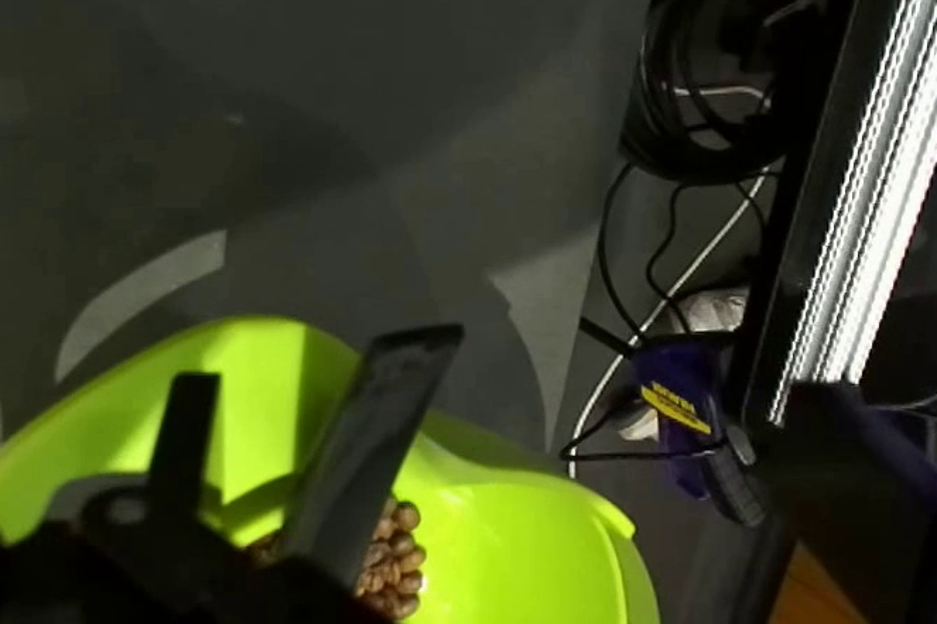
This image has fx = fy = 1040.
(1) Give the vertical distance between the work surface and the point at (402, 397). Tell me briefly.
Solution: Its height is 11.5 cm.
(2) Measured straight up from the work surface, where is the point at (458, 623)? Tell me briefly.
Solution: It's 2.3 cm up.
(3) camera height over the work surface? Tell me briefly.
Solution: It's 23.5 cm up.
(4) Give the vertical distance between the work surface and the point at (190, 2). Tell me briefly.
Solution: It's 0.0 cm up.
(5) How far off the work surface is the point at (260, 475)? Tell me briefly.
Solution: It's 9.1 cm up.
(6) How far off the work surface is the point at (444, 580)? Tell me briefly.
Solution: It's 1.8 cm up.
